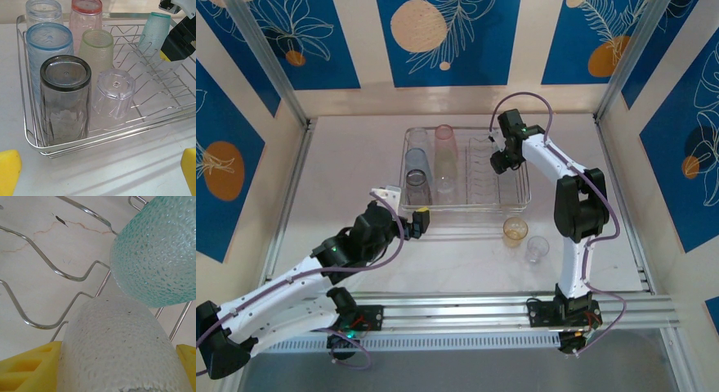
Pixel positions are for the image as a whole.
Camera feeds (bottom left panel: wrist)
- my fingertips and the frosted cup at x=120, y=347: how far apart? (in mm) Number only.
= 34
